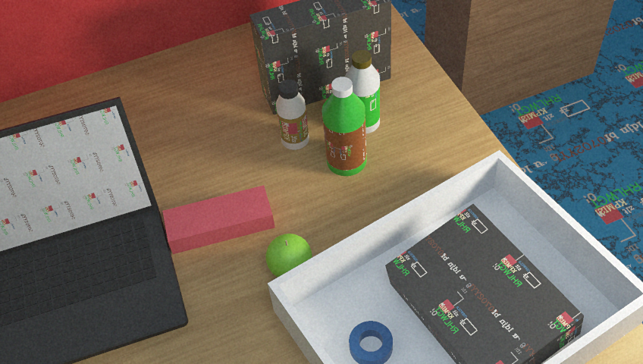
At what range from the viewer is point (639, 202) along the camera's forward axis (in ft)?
7.148

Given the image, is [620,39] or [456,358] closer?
[456,358]

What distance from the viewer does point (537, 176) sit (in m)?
2.260

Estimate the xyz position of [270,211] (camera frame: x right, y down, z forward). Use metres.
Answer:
(-0.077, 0.044, 1.147)

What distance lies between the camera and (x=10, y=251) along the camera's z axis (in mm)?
1154

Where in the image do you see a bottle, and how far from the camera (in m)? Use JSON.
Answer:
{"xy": [366, 86], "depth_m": 1.194}

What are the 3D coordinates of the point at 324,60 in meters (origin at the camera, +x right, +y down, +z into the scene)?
(0.006, -0.201, 1.262)

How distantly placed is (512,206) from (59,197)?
0.677 metres

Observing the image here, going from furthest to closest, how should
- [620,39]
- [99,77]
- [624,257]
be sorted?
1. [620,39]
2. [624,257]
3. [99,77]

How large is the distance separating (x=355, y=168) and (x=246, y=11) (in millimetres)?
432

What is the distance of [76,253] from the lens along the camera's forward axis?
1.146m

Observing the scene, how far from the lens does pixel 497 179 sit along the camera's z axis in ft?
3.813

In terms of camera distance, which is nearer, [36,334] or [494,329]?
[494,329]

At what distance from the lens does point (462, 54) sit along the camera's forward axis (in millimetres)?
2199

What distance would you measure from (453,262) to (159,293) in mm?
418

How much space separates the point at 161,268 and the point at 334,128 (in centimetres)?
32.8

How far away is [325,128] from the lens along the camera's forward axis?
1.158 meters

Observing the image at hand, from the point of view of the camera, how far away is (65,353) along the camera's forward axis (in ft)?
3.430
